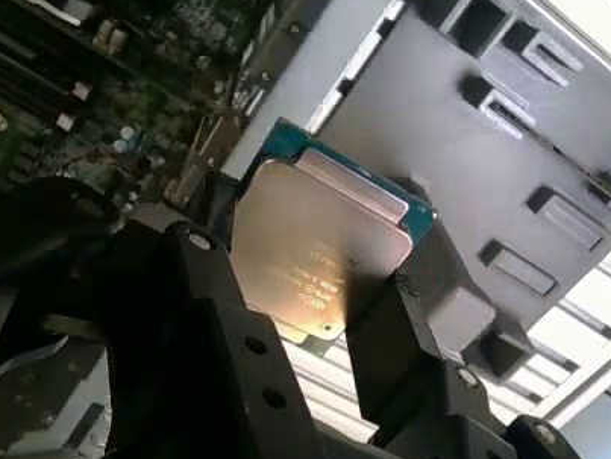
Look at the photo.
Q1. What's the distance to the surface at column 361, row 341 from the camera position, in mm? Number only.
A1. 144

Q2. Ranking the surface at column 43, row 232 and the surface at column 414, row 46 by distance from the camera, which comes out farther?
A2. surface at column 414, row 46

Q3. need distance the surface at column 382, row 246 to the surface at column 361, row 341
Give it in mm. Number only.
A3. 24

